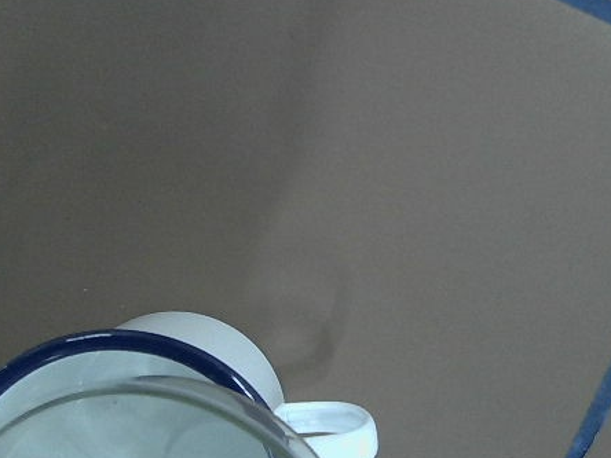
Give me the depth of the spot at (x=156, y=391). In centimeters, please. A rough figure will do. Answer in JSON. Answer: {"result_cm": 18}
Give me the depth of the spot at (x=575, y=286). In centimeters, please. A rough figure will do. Answer in JSON. Answer: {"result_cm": 29}
Give me the depth of the spot at (x=191, y=7). In centimeters, please. A rough figure will do. Answer in JSON. Answer: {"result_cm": 29}
